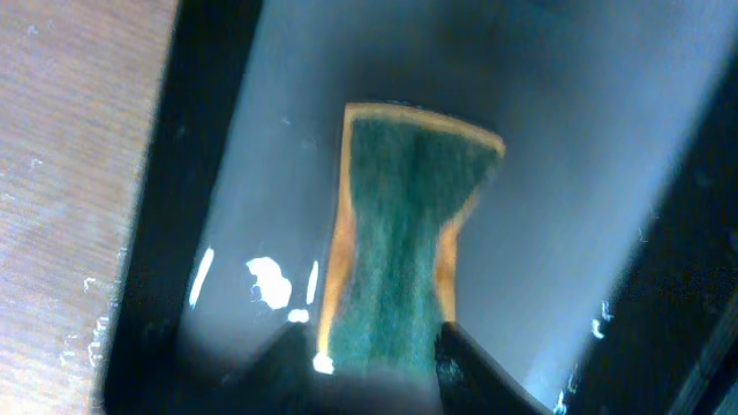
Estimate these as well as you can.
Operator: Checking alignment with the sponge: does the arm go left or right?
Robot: Right.
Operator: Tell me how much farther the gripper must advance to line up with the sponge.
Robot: 4.1 cm.
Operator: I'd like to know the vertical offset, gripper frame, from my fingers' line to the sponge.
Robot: Up: 3.5 cm.
